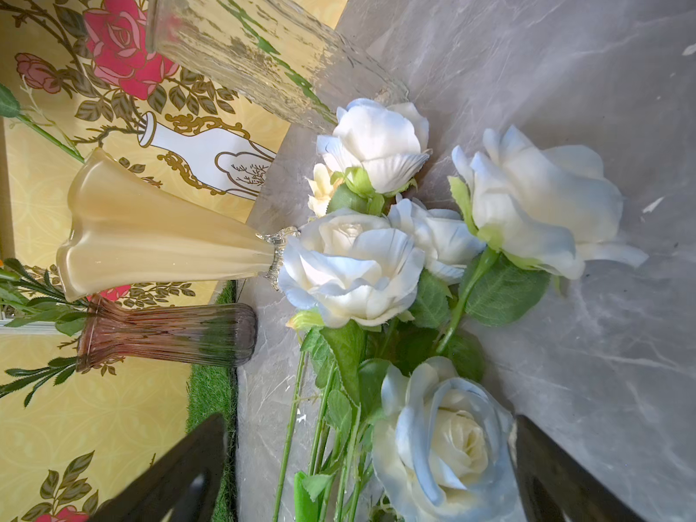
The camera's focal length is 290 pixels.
| nearer item, the surface at (116,415) vs the surface at (534,120) | The surface at (534,120). |
| depth reading for the pale-blue-tinted rose at (446,442) | 136 mm. |
| nearer of the surface at (557,120) and the surface at (486,29) | The surface at (557,120). |
| depth of the surface at (502,296) | 155 mm. |
